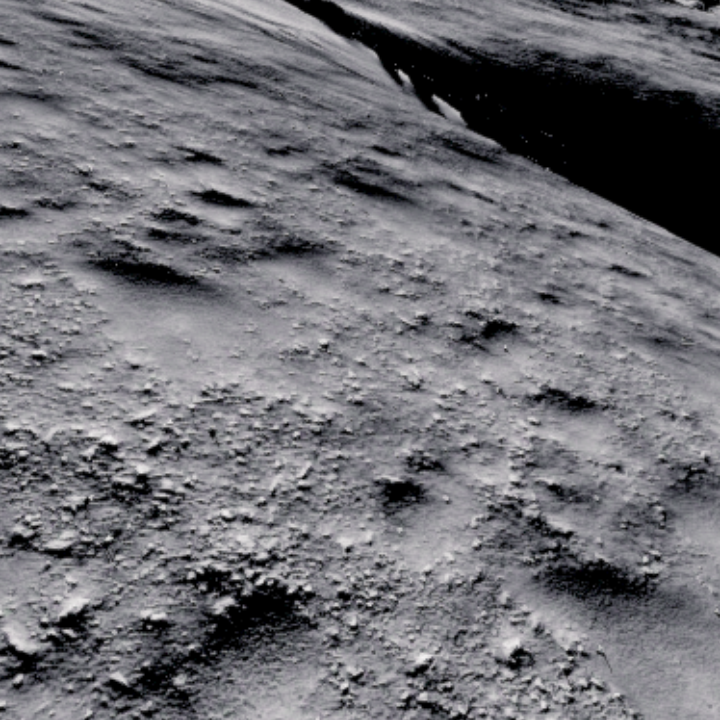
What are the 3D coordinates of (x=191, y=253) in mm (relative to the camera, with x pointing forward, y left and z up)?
(5628, 1605, 1025)

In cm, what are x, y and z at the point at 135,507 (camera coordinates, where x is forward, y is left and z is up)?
(343, 127, -81)

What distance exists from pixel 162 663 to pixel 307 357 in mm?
2594

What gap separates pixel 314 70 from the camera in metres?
13.0

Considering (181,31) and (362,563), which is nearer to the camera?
(362,563)

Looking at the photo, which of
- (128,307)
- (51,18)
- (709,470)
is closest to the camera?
(128,307)

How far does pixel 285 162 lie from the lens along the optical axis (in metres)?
8.18

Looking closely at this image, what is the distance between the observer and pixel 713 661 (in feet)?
13.4

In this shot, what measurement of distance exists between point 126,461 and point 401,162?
24.6 ft

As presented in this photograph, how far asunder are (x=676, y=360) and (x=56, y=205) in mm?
6784

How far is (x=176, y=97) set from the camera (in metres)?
8.83

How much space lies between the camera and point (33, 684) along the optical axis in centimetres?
263

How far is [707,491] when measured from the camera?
547 cm

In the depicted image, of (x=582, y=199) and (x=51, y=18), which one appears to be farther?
(x=582, y=199)

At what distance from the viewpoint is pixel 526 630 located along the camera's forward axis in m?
3.76

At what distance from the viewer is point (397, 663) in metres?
3.32

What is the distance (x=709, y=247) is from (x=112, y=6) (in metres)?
79.3

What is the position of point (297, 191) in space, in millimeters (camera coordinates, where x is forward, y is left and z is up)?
(7541, 808, 2141)

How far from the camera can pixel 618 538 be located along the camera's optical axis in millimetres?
4638

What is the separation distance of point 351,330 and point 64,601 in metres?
3.25

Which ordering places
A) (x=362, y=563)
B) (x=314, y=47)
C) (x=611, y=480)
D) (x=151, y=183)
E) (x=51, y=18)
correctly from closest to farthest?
1. (x=362, y=563)
2. (x=611, y=480)
3. (x=151, y=183)
4. (x=51, y=18)
5. (x=314, y=47)

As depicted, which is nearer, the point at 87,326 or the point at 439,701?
the point at 439,701

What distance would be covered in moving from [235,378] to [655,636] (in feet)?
10.3
